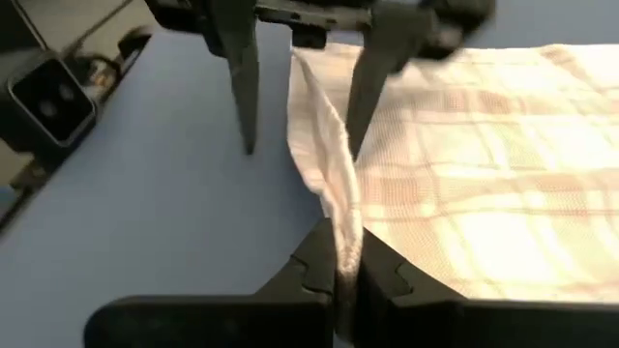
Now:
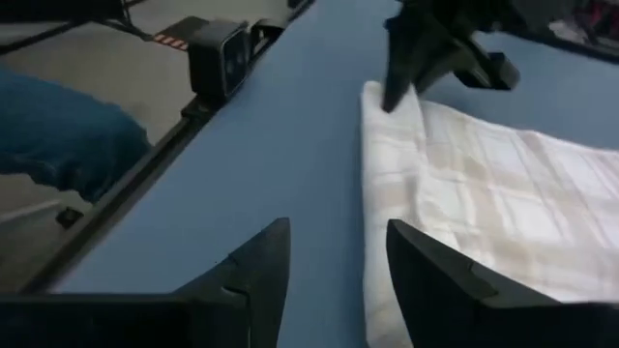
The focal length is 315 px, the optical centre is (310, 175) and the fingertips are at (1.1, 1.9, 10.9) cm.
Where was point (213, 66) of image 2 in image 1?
[12, 114]
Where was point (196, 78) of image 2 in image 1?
[7, 133]
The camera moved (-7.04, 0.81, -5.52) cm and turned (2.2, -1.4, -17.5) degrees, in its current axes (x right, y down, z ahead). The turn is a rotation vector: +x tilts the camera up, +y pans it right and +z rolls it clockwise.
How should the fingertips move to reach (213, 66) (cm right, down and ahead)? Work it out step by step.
In image 1: (12, 114)
Lens distortion: small
With the camera's turn undone = (12, 114) rotated by (-2.2, 1.4, 17.5) degrees = (58, 45)
Disparity in x = 58 − 213 = -155 px
Pixels from centre = 58 − 310 = -252 px
Depth = (focal length × move right − pixels from centre × move ahead) ÷ disparity = (315 × (-7.04) − (-252) × (-5.52)) ÷ (-155) = (-2217.6 − 1391.04) ÷ (-155) = -3608.64 ÷ (-155) = 23.3 cm
Right of the camera = (x − centre x) × depth ÷ focal length = (213 − 310) × 23.3 ÷ 315 = -7.2 cm
Down from the camera = (y − centre y) × depth ÷ focal length = (66 − 175) × 23.3 ÷ 315 = -8.1 cm
From the fingertips = (right, down, depth) − fingertips = (-7.2, -8.1, 23.3) − (1.1, 1.9, 10.9) = (-8.3, -10.0, 12.4) cm
Between the fingers? no
